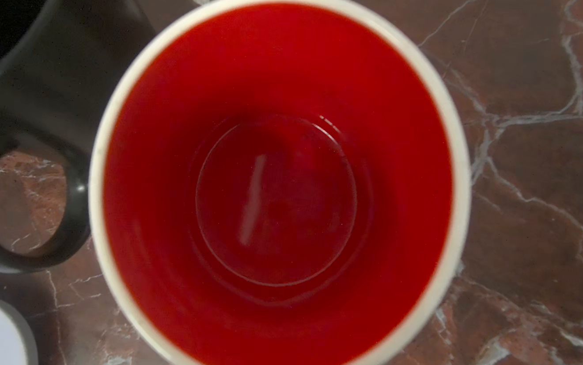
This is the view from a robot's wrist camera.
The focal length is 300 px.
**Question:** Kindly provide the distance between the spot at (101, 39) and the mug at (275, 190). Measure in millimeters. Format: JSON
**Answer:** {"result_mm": 81}

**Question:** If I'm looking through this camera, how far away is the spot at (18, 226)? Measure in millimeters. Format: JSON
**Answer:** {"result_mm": 149}

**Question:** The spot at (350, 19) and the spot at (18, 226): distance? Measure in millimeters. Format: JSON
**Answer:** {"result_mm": 191}

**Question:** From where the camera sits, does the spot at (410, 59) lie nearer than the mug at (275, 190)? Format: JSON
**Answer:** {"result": true}

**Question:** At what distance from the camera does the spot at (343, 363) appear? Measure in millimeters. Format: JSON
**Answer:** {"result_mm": 63}

